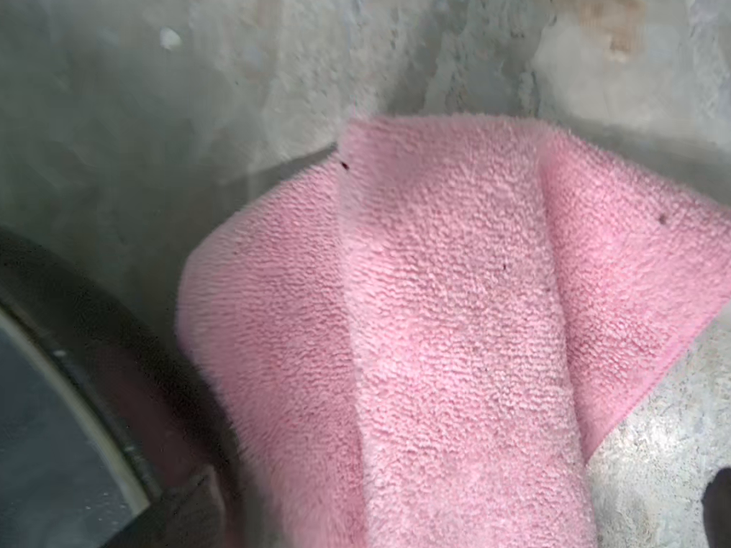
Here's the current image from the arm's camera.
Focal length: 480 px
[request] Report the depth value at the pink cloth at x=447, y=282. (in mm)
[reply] ~141 millimeters.
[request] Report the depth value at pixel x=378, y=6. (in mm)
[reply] ~176 millimeters.
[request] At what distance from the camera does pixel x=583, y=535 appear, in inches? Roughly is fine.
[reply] ~7 inches.
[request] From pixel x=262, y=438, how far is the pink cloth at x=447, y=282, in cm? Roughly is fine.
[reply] ~9 centimeters.
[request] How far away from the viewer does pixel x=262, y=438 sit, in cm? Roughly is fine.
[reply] ~19 centimeters.
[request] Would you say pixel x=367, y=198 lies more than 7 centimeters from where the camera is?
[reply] Yes.
